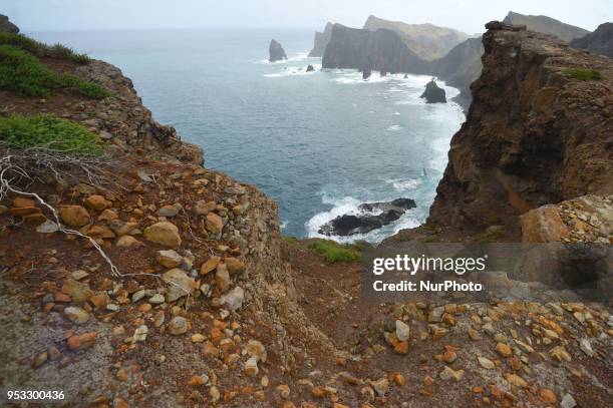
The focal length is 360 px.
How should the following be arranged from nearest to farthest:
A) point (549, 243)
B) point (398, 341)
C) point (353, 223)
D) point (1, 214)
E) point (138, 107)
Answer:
1. point (1, 214)
2. point (398, 341)
3. point (549, 243)
4. point (138, 107)
5. point (353, 223)

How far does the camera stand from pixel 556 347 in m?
5.75

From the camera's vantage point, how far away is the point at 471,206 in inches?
812

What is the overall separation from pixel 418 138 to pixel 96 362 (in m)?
61.1

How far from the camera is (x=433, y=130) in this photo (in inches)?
2561

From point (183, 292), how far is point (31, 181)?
10.3ft

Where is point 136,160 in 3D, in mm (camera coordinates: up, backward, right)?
(956, -8004, -3760)

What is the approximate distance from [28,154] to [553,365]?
29.6 ft

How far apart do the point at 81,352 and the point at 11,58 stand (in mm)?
11642

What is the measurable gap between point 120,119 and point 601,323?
1260cm

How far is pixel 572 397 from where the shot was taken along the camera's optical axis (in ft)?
16.6

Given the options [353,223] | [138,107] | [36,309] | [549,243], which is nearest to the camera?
[36,309]

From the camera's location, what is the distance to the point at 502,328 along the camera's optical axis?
617 cm

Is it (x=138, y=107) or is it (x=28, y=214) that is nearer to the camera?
(x=28, y=214)

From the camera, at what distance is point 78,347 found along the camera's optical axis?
4189mm

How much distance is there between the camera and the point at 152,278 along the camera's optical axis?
206 inches

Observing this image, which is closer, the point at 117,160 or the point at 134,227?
the point at 134,227

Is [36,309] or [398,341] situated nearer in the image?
[36,309]

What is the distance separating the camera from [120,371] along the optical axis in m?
4.10

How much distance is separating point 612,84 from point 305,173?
113 ft

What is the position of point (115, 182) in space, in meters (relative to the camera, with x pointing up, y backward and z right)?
(0.38, -6.55, -3.46)

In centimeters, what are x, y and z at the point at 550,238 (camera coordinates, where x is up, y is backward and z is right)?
(-78, -829, 559)

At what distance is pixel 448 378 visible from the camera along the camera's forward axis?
5.38m
